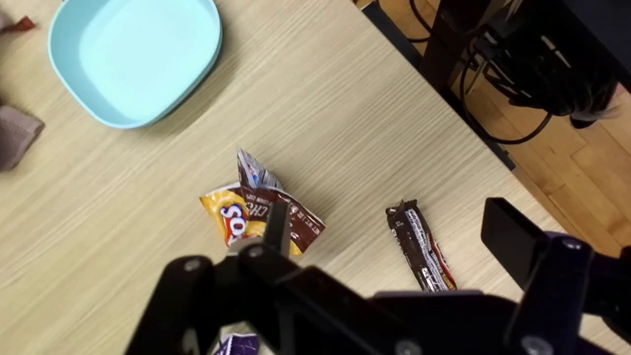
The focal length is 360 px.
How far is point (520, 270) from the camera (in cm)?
13.2
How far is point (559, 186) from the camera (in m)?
0.99
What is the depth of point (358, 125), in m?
0.38
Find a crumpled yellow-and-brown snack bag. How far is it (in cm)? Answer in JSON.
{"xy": [257, 206], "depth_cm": 34.1}
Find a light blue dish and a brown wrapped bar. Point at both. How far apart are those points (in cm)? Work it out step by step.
Light blue dish: at (140, 54), depth ≈ 42.7 cm
Brown wrapped bar: at (419, 246), depth ≈ 35.3 cm
Gap across the image ≈ 37.5 cm
Depth gap = 42.7 - 35.3 = 7.4 cm
Straight-line distance = sqrt(gap across the image^2 + depth gap^2) = sqrt(37.5^2 + 7.4^2) = 38.2 cm
